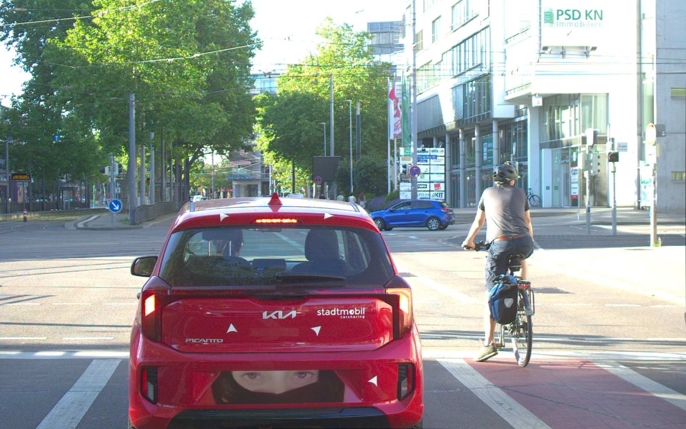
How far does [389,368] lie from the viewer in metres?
6.43

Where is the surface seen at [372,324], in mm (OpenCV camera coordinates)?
(164, 586, 6343)

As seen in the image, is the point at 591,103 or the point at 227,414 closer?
the point at 227,414

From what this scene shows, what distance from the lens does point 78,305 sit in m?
16.3

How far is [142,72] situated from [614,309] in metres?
51.0

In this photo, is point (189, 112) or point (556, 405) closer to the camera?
point (556, 405)

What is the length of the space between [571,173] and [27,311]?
195 ft

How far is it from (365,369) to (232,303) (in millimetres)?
773

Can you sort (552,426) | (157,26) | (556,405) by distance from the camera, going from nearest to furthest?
1. (552,426)
2. (556,405)
3. (157,26)

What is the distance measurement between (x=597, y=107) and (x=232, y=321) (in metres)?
64.2

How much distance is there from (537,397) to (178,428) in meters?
3.78

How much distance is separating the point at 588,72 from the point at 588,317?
2131 inches

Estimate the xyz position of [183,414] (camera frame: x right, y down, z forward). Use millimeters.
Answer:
(-812, 1045, 6308)

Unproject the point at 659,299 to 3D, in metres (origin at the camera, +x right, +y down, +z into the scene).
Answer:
(4.88, 1.35, 18.75)

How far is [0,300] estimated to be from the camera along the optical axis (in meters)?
17.2

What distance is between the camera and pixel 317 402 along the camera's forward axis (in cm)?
637

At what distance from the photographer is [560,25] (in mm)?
67311

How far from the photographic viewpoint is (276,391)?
6300 mm

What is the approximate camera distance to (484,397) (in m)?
9.31

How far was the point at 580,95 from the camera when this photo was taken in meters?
70.2

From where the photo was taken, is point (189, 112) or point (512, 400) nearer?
point (512, 400)

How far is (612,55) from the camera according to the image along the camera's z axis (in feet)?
223

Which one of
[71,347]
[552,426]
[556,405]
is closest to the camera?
[552,426]
